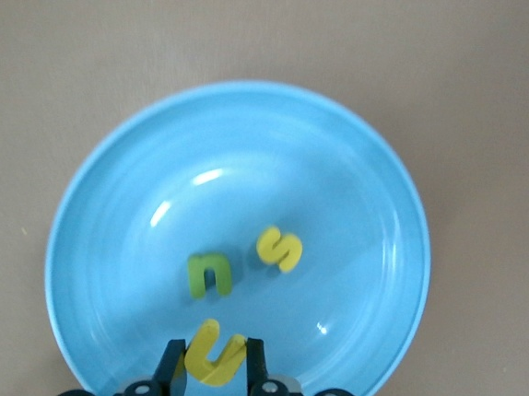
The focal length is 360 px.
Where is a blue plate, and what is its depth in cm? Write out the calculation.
Pixel: (216, 147)
Edge pixels: (48, 239), (430, 243)
Span in the image = √((430 - 48)² + (243 - 239)²) = 382 px
Actual span ≈ 19.2 cm
Distance = focal length × actual span / span in the image = 360 × 19.2 / 382 = 18.1 cm
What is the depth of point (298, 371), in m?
0.21
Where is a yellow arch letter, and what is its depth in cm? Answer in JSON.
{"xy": [204, 366], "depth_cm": 14.3}
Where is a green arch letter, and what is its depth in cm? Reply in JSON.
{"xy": [210, 261], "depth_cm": 18.9}
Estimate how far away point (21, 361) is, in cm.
19.4
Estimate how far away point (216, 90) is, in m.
0.16
